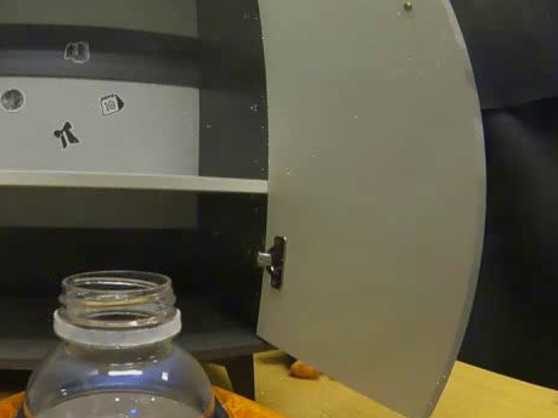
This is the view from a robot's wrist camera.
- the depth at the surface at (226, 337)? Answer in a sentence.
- Its depth is about 42.4 centimeters.
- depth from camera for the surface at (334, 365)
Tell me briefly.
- 33.4 centimeters, roughly.
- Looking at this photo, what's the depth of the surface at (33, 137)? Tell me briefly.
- Roughly 50.6 centimeters from the viewpoint.
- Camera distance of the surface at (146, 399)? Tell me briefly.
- 8.9 centimeters, roughly.
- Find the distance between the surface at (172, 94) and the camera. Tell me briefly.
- 63.4 centimeters or so.
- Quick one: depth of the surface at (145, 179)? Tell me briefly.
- Around 35.4 centimeters.
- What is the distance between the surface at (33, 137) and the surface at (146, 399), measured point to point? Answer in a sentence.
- They're about 56.5 centimeters apart.
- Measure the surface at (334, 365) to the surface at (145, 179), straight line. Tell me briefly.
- approx 26.6 centimeters
